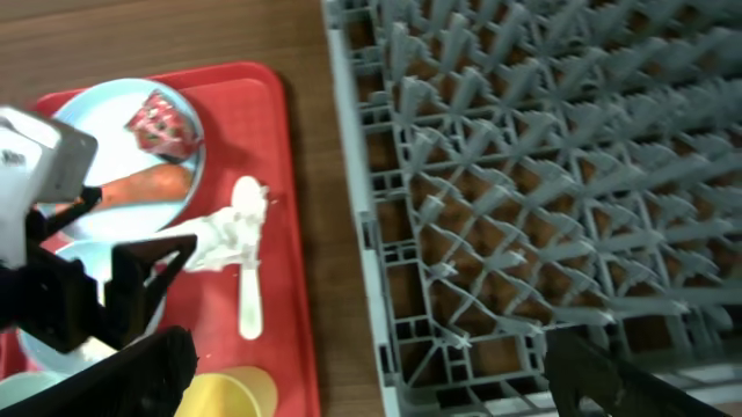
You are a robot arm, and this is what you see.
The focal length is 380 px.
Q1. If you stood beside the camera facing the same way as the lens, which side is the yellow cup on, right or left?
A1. Left.

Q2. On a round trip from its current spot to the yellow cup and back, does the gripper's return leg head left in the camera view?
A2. No.

